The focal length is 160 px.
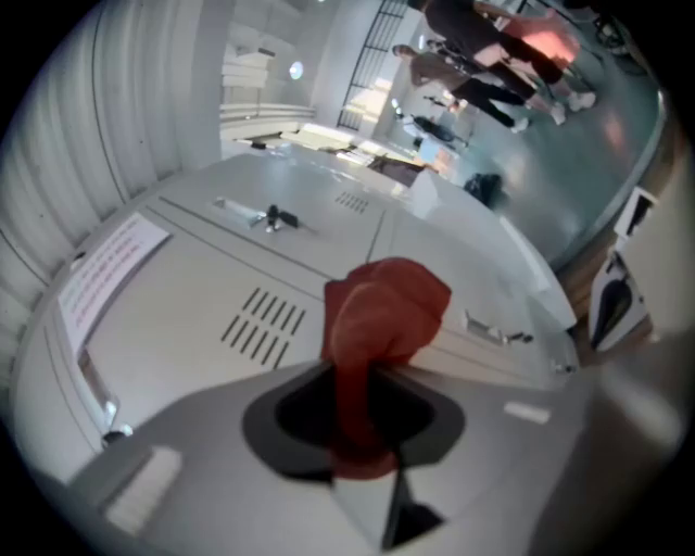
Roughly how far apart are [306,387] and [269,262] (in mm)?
157

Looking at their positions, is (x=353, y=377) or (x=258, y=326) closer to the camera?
(x=353, y=377)

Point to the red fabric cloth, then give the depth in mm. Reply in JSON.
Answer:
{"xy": [380, 308], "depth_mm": 104}

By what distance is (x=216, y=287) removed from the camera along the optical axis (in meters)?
0.146

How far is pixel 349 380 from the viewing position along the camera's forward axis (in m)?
0.088

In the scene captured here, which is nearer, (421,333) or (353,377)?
(353,377)

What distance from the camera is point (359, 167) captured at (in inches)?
27.16

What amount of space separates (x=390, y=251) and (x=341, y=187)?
21.4cm

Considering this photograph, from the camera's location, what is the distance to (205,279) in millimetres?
145

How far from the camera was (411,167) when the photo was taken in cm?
165.9

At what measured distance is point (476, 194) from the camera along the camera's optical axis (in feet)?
4.911

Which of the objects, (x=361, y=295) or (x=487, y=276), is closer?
(x=361, y=295)

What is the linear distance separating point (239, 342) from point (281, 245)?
0.126 m

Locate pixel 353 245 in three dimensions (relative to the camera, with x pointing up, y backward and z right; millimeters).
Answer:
(48, -239, 7)

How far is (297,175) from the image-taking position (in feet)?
1.113

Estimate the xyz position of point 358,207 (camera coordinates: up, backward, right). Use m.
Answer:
(0.143, -0.317, 0.021)

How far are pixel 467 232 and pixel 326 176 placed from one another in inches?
16.88

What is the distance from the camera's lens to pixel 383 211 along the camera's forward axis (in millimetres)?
343
